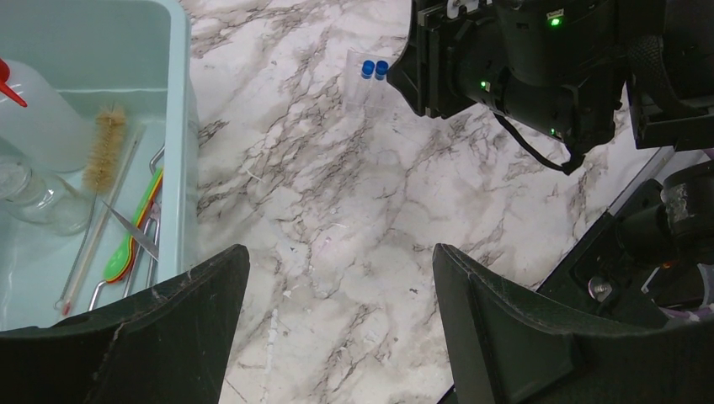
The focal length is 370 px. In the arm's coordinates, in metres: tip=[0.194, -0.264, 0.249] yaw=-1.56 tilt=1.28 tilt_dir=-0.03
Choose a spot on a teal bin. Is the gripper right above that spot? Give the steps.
Teal bin: pixel (105, 46)
Where the gripper would land: (317, 316)
Offset right in the picture ≈ -0.203 m
Offset up in the picture ≈ 0.217 m
Picture right, in the arm's axes = (cos(yaw), sin(yaw)) = (cos(-1.56), sin(-1.56)) = (0.011, -1.000)
Picture up, in the arm's axes = (-sin(yaw), cos(yaw)) = (1.000, 0.011)
Move = offset right × picture right + offset up × picture up = -0.203 × (0.011, -1.000) + 0.217 × (1.000, 0.011) = (0.215, 0.205) m
New position = tip + move = (0.194, -0.264) + (0.215, 0.205) = (0.409, -0.059) m
Length of the move = √(0.215² + 0.205²) = 0.297 m
Lined up (within 0.02 m)? 0.297 ≥ 0.02, so no
